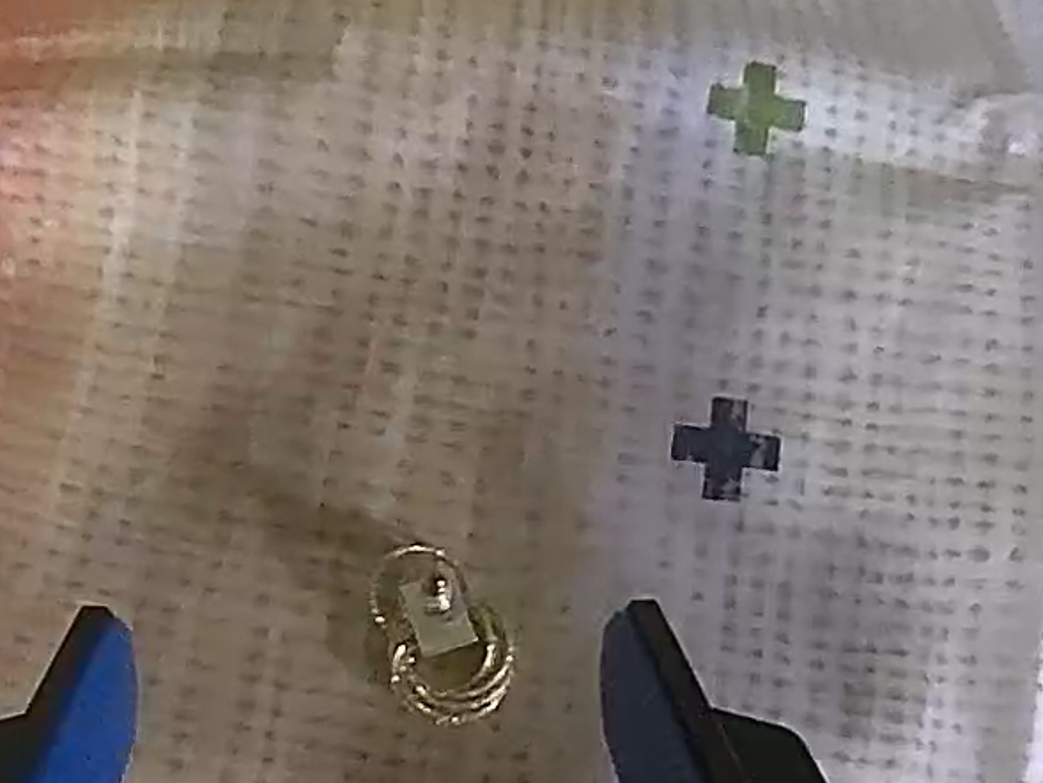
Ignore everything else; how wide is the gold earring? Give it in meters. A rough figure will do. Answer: 0.02 m or so.
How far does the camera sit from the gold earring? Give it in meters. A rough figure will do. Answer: Roughly 0.15 m from the viewpoint.
